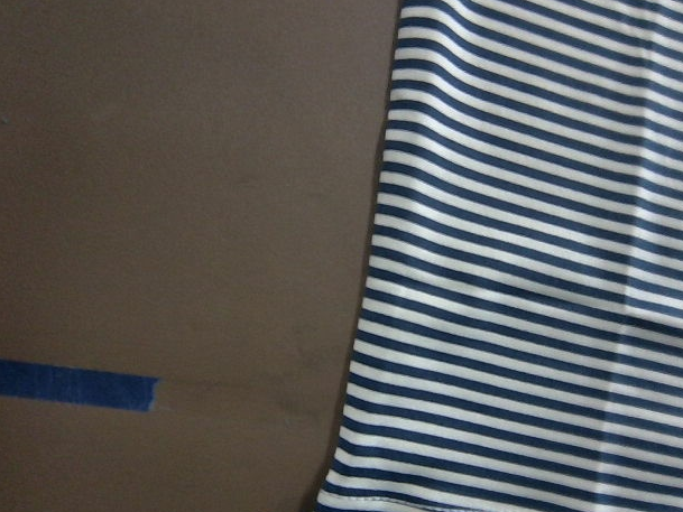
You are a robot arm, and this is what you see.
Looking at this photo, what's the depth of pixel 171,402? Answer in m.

About 0.156 m.

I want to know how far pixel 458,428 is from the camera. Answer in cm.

About 16.6 cm.

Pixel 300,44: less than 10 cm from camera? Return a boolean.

False

